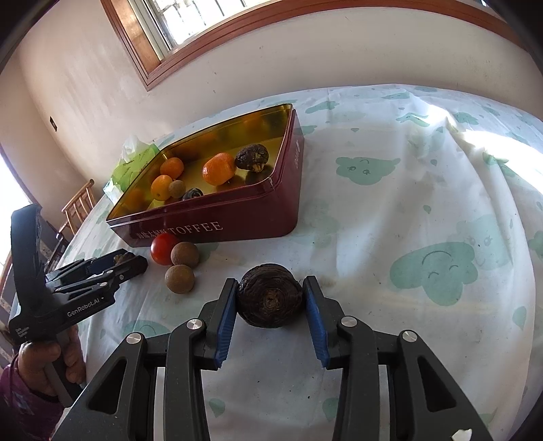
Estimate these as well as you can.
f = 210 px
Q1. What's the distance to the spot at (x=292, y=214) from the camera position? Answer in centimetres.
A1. 15.7 centimetres

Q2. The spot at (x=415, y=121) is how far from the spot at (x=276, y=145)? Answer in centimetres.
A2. 19.7 centimetres

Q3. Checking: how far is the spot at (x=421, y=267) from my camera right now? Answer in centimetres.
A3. 10.6 centimetres

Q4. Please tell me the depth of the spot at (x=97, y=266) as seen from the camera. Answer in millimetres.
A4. 178 millimetres

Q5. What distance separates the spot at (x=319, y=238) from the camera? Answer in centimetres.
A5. 14.7 centimetres

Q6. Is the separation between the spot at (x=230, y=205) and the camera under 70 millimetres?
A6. no

